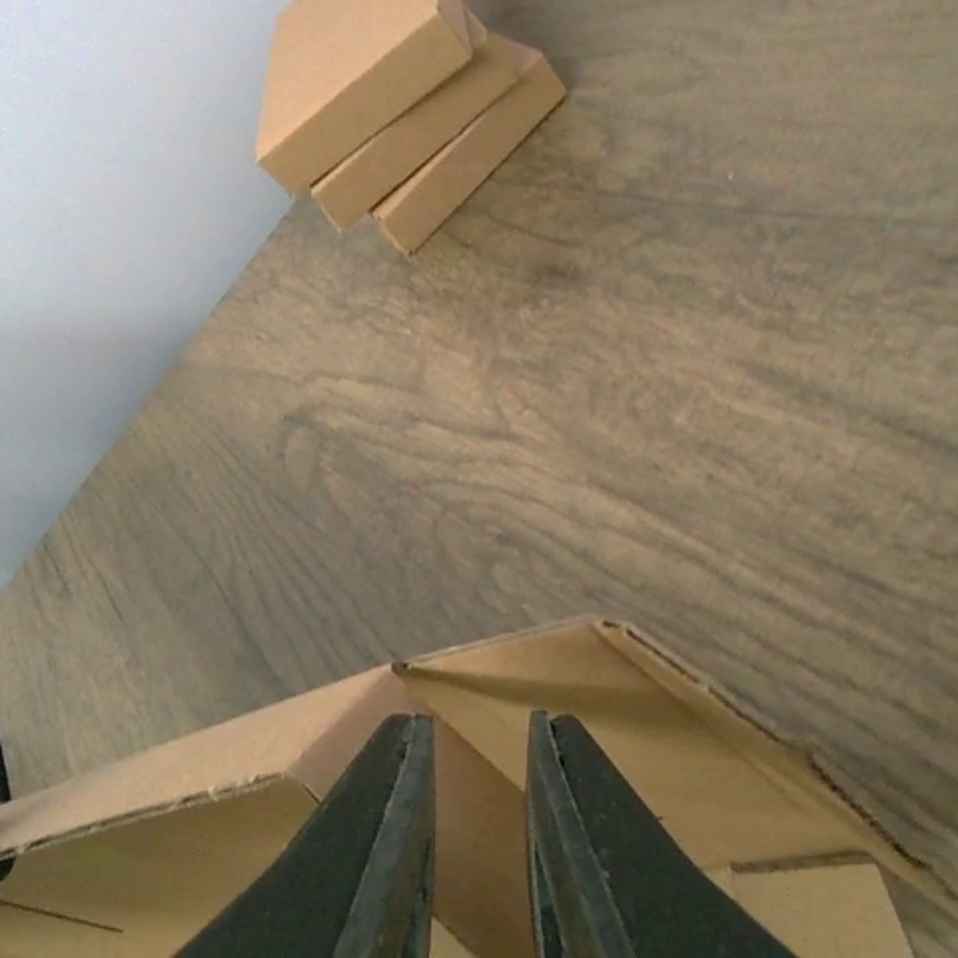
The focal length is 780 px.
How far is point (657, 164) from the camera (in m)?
0.380
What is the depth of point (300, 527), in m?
0.415
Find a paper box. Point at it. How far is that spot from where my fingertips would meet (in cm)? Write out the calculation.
Where the fingertips would meet: at (480, 760), depth ≈ 9.5 cm
Paper box: at (358, 184), depth ≈ 45.2 cm
Ahead = object depth - fingertip depth = 45.2 - 9.5 = 35.7 cm
Right of the fingertips ≈ -6.5 cm
Down from the fingertips ≈ -20.6 cm
Straight-line distance = sqrt(ahead^2 + right^2 + down^2) = sqrt(35.7^2 + (-6.5)^2 + (-20.6)^2) = 41.7 cm
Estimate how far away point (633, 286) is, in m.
0.350
